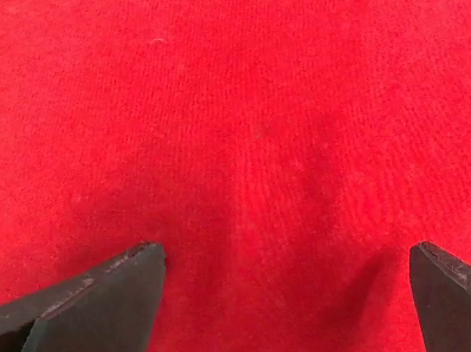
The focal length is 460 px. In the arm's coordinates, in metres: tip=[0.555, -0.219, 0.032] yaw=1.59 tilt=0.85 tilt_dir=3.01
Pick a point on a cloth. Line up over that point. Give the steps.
Cloth: pixel (286, 95)
Going straight down, the gripper lands at: (277, 242)
Offset right in the picture ≈ 0.004 m
Offset up in the picture ≈ 0.050 m
Picture right, in the arm's axes = (cos(yaw), sin(yaw)) = (cos(1.59), sin(1.59)) = (-0.019, 1.000)
Picture up, in the arm's axes = (-sin(yaw), cos(yaw)) = (-1.000, -0.019)
Move = offset right * picture right + offset up * picture up = 0.004 * (-0.019, 1.000) + 0.050 * (-1.000, -0.019) = (-0.050, 0.003) m
New position = tip + move = (0.555, -0.219) + (-0.050, 0.003) = (0.505, -0.216) m
Length of the move = sqrt((-0.050)^2 + 0.003^2) = 0.050 m
Lined up to begin with (within 0.02 m)? 0.050 >= 0.02, so no
